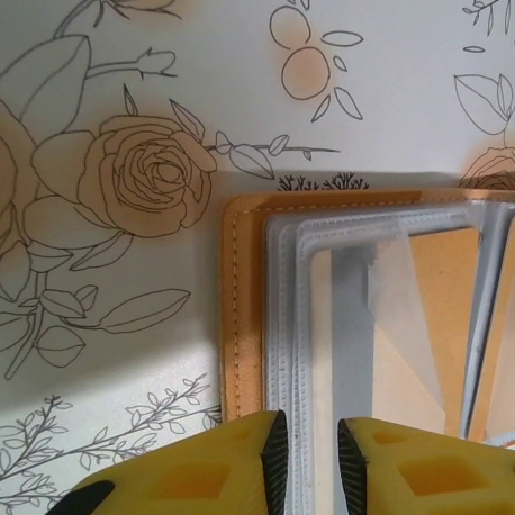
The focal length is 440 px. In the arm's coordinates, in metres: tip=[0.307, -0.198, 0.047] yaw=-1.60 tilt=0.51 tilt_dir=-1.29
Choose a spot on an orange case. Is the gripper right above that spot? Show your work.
Orange case: at (241, 315)
Spot straight below the gripper: (331, 430)
Offset right in the image ~ -0.010 m
Offset up in the image ~ 0.020 m
Image right, in the arm's axes = (cos(yaw), sin(yaw)) = (cos(-1.60), sin(-1.60)) = (-0.029, -1.000)
Image up, in the arm's axes = (-sin(yaw), cos(yaw)) = (1.000, -0.029)
Move = offset right * image right + offset up * image up = -0.010 * (-0.029, -1.000) + 0.020 * (1.000, -0.029) = (0.020, 0.009) m
New position = tip + move = (0.307, -0.198) + (0.020, 0.009) = (0.327, -0.189) m
Length of the move = sqrt(0.020**2 + 0.009**2) = 0.022 m
Lined up (within 0.02 m)? 0.022 >= 0.02, so no
